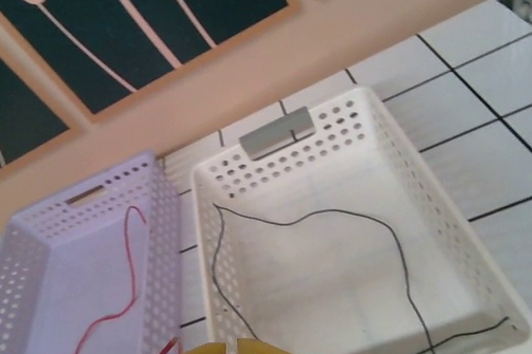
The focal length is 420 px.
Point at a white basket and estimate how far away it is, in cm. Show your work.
Pixel: (477, 292)
Edges: (213, 335), (460, 214)
Apparent size = √((460 - 213)² + (335 - 214)²) = 275 px
Actual size ≈ 20.6 cm
Distance from the camera = focal length · actual size / apparent size = 420 · 20.6 / 275 = 31.5 cm
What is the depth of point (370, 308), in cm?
36.8
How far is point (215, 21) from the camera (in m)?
0.530
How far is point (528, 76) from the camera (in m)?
0.435
